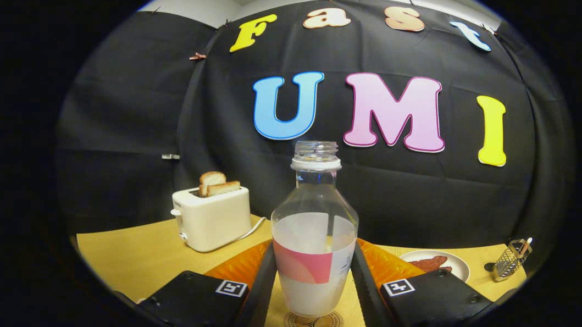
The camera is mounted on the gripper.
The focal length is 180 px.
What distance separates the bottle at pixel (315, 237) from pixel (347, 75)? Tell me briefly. That's roughly 60.9 centimetres.
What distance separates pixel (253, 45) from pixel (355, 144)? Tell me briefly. That's roughly 78.4 centimetres.
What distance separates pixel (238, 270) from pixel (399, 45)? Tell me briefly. That's roughly 78.4 centimetres.
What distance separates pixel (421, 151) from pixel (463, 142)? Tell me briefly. That's roughly 16.1 centimetres.
